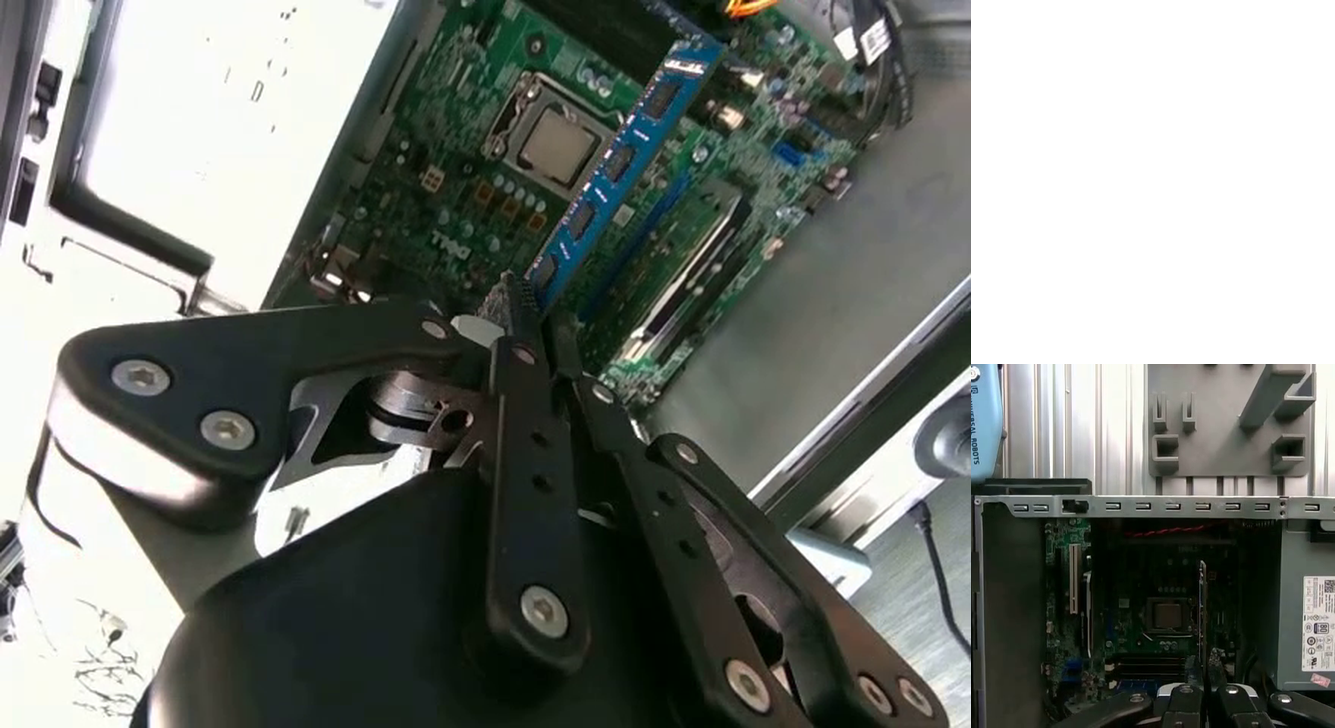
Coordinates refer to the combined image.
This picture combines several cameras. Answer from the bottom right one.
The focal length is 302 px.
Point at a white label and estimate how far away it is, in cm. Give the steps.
Location: (1329, 621)
Opposite edges: (1327, 671), (1329, 576)
Apparent size = √((1329 − 1327)² + (671 − 576)²) = 95 px
True size ≈ 7.7 cm
Depth = focal length × true size / apparent size = 302 × 7.7 / 95 = 24.5 cm
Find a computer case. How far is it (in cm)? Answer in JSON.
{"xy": [1169, 505], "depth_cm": 22.1}
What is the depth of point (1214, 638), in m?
0.38
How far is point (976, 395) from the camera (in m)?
0.34
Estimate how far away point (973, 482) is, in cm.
35.4
